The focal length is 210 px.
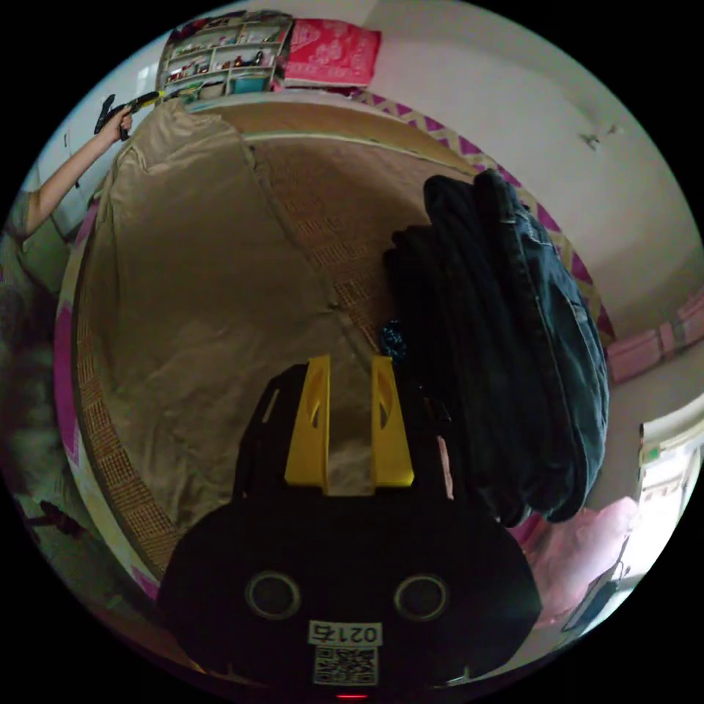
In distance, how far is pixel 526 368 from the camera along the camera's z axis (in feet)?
0.435

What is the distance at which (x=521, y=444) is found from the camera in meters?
0.131

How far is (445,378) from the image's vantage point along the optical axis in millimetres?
187

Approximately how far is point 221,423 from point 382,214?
388 millimetres

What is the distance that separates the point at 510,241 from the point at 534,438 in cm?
16.4

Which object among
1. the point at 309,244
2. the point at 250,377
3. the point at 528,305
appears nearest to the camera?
the point at 528,305

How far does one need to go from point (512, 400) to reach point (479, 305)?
8.3 centimetres

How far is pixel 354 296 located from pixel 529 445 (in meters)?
0.233

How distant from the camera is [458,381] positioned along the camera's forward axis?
17.6cm

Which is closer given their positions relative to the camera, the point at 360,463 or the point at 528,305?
the point at 528,305

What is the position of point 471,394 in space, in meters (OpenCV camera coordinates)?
(0.102, 0.033, 0.165)

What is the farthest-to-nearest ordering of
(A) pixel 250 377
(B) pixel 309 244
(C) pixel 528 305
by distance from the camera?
(B) pixel 309 244, (A) pixel 250 377, (C) pixel 528 305

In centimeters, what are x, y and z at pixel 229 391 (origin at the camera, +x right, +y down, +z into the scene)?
(-11.4, 3.1, 16.8)

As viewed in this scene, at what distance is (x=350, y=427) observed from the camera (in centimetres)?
18.8

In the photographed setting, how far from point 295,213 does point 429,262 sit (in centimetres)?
21.1

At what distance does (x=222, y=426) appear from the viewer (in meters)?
0.157

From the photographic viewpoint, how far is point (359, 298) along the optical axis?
24.0 cm

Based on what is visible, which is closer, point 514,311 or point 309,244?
point 514,311

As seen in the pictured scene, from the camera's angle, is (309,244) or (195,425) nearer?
(195,425)

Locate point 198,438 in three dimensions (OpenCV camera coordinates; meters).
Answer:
(-0.139, 0.071, 0.147)

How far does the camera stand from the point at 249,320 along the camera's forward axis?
0.193 meters

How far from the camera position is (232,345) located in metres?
0.181

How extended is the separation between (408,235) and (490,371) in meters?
0.188
